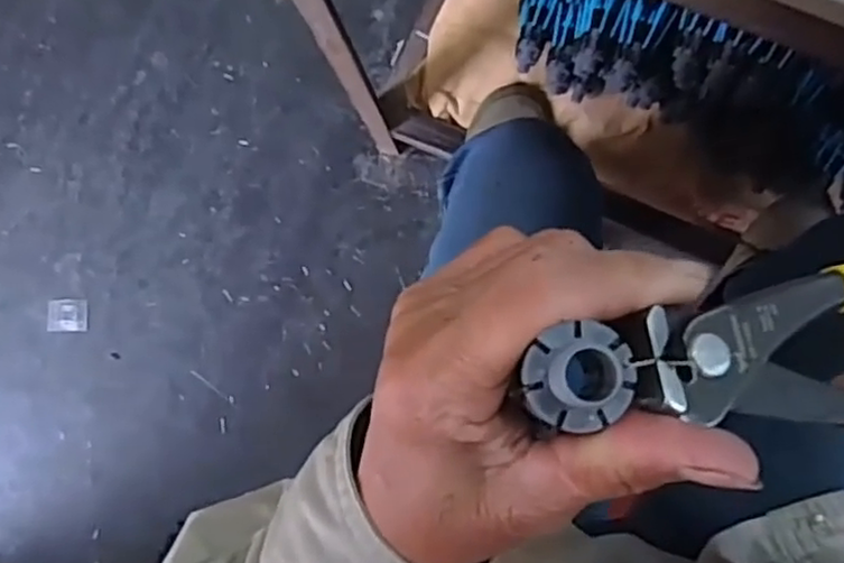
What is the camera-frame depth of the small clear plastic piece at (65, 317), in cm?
108.9
